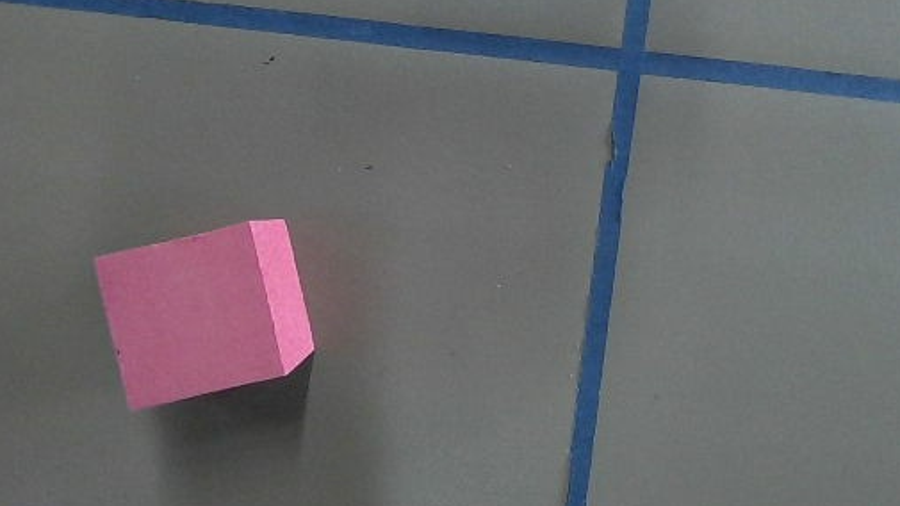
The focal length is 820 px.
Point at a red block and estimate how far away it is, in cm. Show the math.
Location: (204, 314)
Edge pixels: (189, 238), (224, 389)
Size in the image = sqrt((224 - 189)^2 + (389 - 238)^2) = 155 px
Actual size: about 5.8 cm
Depth = focal length * actual size / size in the image = 820 * 5.8 / 155 = 30.7 cm
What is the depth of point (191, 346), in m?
0.307
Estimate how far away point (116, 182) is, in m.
0.369
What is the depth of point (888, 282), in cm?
36.4
